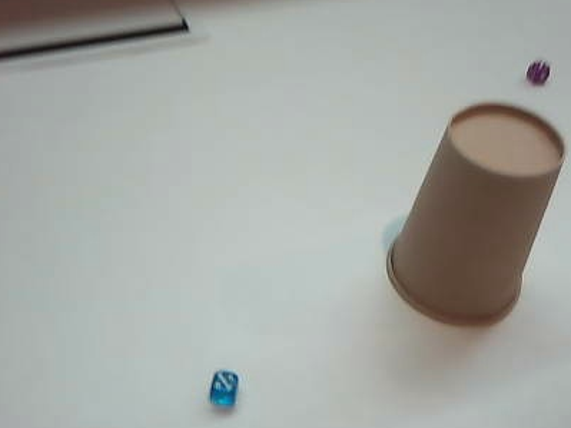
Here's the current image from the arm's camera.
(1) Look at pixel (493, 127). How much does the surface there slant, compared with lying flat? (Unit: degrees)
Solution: 2
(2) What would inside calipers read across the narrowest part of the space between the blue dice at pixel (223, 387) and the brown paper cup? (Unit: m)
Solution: 0.10
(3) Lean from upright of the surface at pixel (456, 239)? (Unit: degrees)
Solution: 4
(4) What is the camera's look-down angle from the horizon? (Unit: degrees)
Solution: 45
